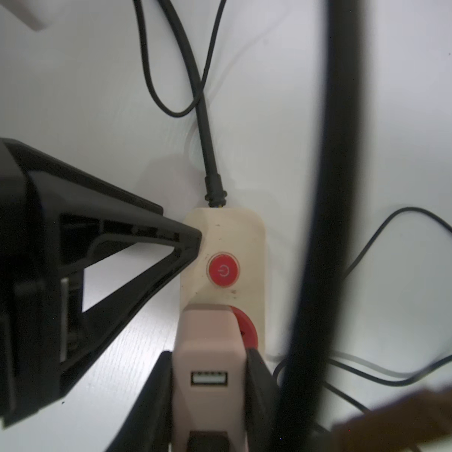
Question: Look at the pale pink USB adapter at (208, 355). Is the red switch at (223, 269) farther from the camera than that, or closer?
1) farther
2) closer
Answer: 1)

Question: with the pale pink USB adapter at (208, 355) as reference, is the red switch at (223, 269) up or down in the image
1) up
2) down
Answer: 1)

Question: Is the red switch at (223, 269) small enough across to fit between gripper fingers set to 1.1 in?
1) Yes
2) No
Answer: 1)

